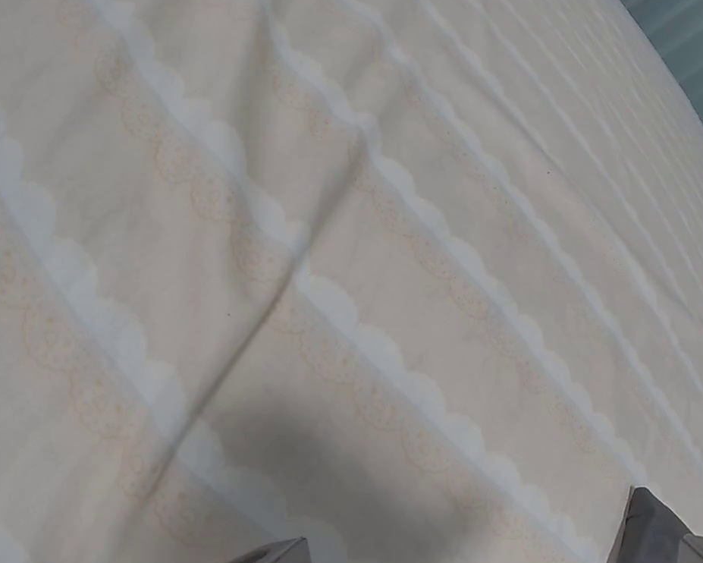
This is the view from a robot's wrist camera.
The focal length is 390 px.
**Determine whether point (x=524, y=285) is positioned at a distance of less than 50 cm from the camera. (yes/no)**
yes

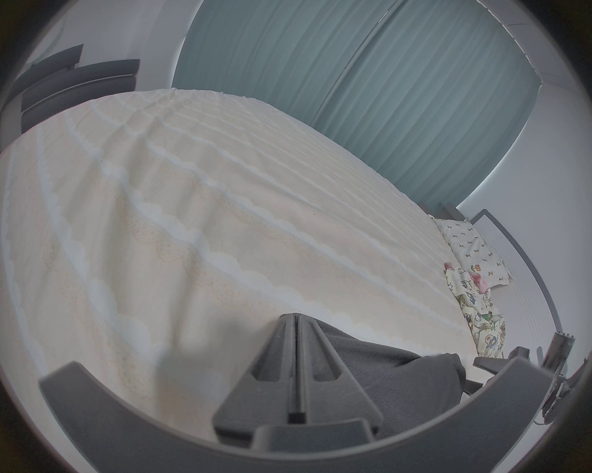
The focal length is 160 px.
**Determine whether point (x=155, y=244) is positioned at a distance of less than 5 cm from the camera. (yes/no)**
no

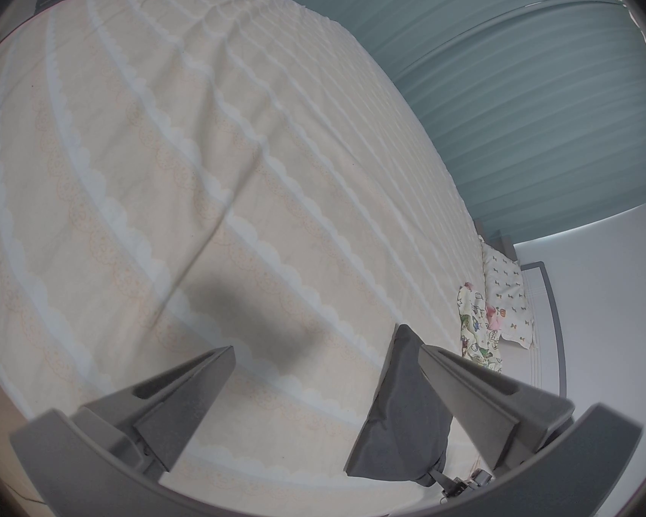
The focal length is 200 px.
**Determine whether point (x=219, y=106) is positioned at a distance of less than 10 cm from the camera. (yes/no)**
no

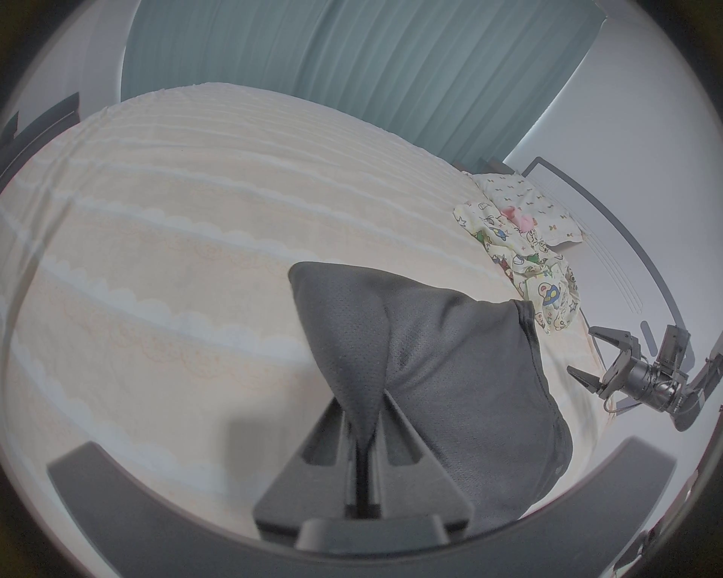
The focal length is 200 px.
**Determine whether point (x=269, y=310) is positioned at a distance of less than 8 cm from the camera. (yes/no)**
no

